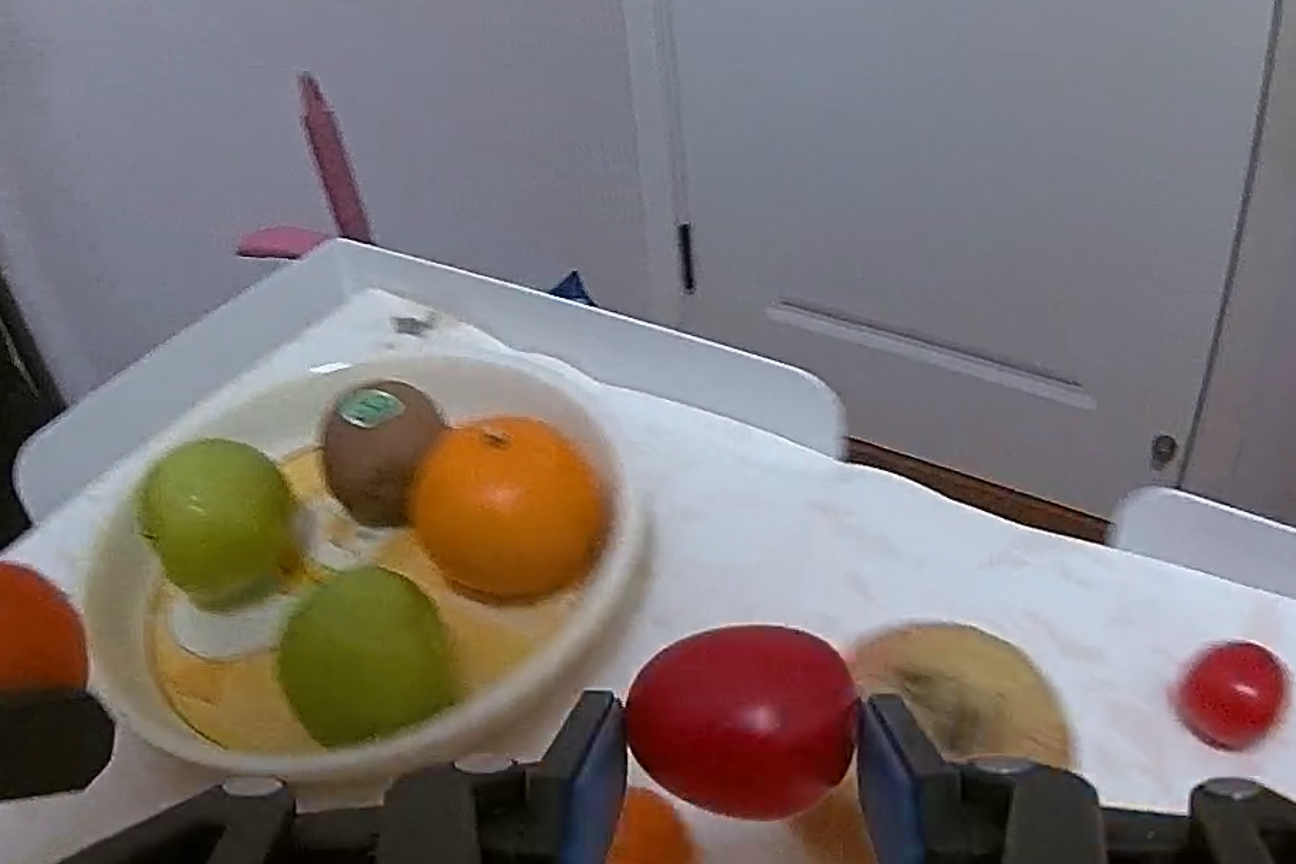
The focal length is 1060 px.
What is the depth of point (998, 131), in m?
1.173
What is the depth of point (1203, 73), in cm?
99.7
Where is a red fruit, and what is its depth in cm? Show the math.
Location: (738, 720)
Endpoints: (734, 816), (746, 626)
Span in pixels = sqrt((746 - 734)**2 + (816 - 626)**2) = 190 px
Real span ~ 2.6 cm
Distance from the camera = focal length * real span / span in pixels = 1060 * 2.6 / 190 = 14.5 cm
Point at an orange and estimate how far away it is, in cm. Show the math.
Location: (510, 508)
Endpoints: (409, 508), (606, 508)
Span in pixels = 606 - 409 = 197 px
Real span ~ 6.3 cm
Distance from the camera = focal length * real span / span in pixels = 1060 * 6.3 / 197 = 33.9 cm
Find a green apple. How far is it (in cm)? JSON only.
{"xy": [361, 649], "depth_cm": 26.6}
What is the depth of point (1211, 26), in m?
0.961
